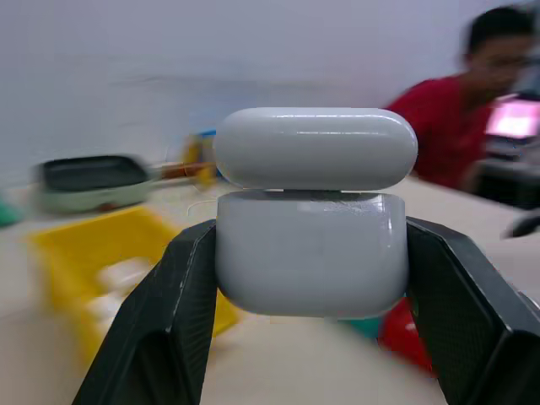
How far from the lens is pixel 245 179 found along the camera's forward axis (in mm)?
87

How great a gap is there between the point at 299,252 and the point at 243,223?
16mm

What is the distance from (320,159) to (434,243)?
0.03 meters

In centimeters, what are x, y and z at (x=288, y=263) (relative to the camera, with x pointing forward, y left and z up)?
(8.4, -0.5, -1.5)

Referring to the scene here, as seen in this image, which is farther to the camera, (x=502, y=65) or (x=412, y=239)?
(x=502, y=65)

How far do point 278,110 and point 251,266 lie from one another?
4.1cm

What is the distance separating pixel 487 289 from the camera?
0.200ft

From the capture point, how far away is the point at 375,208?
8.6 centimetres

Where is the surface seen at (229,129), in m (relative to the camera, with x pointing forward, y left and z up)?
(0.084, 0.010, 0.019)

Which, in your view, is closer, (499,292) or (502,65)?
(499,292)

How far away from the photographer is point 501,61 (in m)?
0.93

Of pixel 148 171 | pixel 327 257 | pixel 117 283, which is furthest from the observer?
pixel 148 171

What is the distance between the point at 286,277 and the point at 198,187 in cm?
66.9

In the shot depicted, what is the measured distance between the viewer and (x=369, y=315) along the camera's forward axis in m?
0.08

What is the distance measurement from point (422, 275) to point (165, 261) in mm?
62

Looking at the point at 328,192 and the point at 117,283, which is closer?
the point at 328,192

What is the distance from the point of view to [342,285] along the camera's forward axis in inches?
3.23

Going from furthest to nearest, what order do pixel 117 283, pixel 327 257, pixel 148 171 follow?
1. pixel 148 171
2. pixel 117 283
3. pixel 327 257

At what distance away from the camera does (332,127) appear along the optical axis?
8.1 cm

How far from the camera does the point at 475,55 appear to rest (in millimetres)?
970

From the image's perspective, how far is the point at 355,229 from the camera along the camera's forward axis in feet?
0.28

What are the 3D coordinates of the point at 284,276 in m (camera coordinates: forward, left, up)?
(0.084, -0.004, -0.018)
